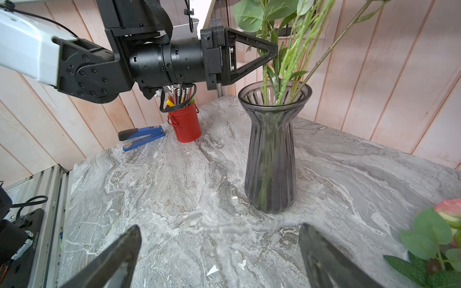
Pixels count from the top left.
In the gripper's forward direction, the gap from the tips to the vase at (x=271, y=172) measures 0.162 metres.
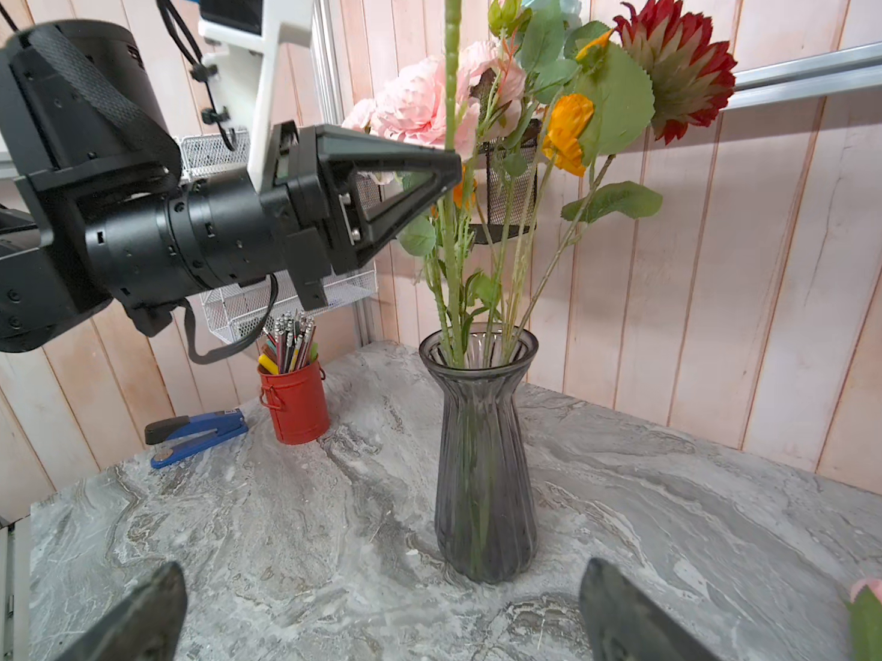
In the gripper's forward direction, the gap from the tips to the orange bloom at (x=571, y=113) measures 0.320 metres.
